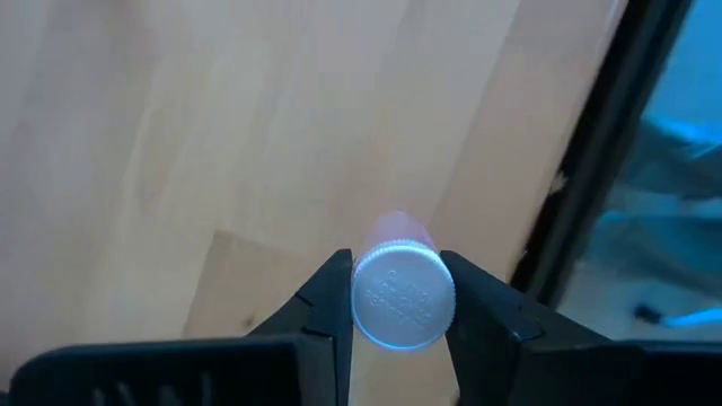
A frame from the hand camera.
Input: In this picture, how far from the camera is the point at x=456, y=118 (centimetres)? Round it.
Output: Around 17 centimetres.
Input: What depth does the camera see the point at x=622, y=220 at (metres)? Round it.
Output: Around 0.78 metres.
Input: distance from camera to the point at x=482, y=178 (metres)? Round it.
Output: Around 0.18 metres.
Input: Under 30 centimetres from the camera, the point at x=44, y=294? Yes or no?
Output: Yes.
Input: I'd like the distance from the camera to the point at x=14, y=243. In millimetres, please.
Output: Around 166 millimetres.
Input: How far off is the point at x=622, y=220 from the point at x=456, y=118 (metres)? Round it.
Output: Around 0.80 metres.
